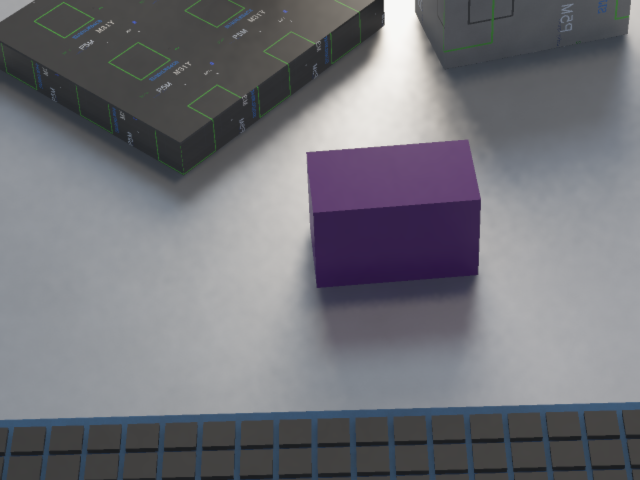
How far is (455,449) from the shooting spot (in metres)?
0.907

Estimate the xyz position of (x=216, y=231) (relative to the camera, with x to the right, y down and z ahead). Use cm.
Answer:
(-5.9, -0.5, 105.1)

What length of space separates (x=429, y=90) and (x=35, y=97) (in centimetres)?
24.3

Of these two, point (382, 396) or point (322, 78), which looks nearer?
point (382, 396)

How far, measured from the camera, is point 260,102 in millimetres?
1113

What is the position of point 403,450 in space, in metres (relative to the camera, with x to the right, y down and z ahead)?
(0.041, 0.103, 0.907)

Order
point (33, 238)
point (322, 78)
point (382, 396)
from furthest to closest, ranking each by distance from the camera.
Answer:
point (322, 78) → point (33, 238) → point (382, 396)

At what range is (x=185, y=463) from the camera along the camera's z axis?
2.973 feet

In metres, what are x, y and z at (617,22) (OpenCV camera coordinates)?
(0.187, -0.136, 1.161)

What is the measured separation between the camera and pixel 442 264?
1010 mm

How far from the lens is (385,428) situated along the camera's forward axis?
3.012 ft

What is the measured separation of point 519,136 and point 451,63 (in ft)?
0.249

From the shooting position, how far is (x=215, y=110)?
1089 millimetres

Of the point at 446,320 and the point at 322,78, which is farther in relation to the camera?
the point at 322,78

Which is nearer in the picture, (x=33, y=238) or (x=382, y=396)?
(x=382, y=396)

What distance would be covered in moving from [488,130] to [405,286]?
0.463 ft

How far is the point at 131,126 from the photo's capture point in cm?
109.4

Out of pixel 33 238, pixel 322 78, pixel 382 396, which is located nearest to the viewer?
pixel 382 396

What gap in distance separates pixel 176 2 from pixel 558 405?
39.5cm

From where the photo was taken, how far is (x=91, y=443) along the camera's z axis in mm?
917

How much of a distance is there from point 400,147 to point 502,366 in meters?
0.135

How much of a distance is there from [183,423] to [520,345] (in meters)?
0.186

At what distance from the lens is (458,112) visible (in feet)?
3.675
